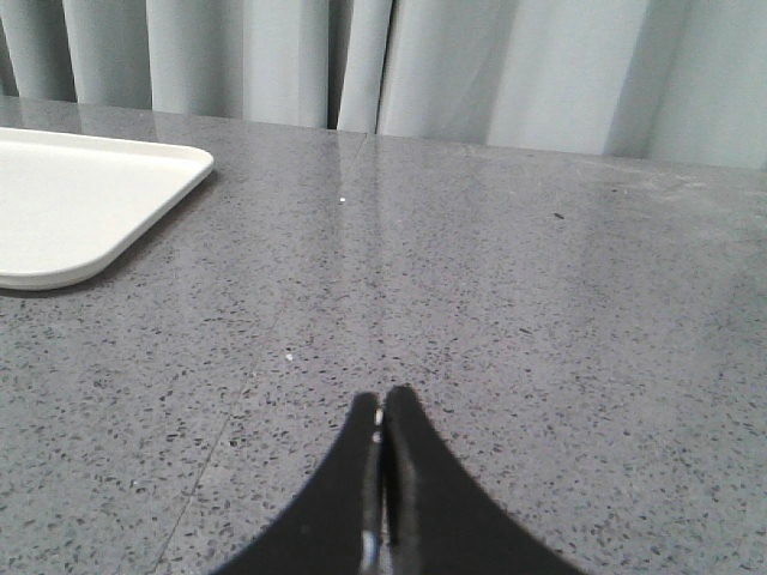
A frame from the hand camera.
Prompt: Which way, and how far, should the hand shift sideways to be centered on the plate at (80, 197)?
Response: left 203mm

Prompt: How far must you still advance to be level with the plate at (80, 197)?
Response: approximately 288mm

